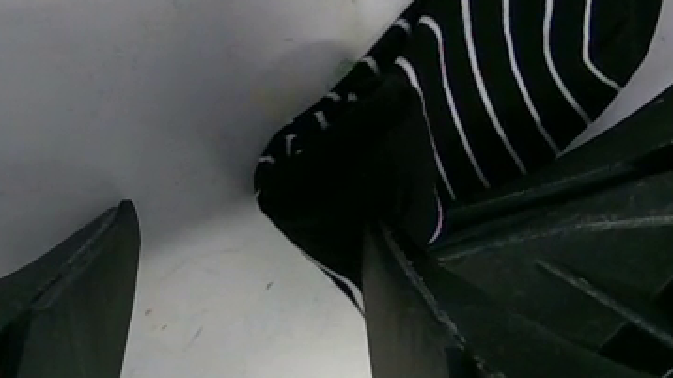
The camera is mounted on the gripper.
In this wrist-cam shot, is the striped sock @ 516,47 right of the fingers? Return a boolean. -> True
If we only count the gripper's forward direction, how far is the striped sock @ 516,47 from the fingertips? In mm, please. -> 53 millimeters.
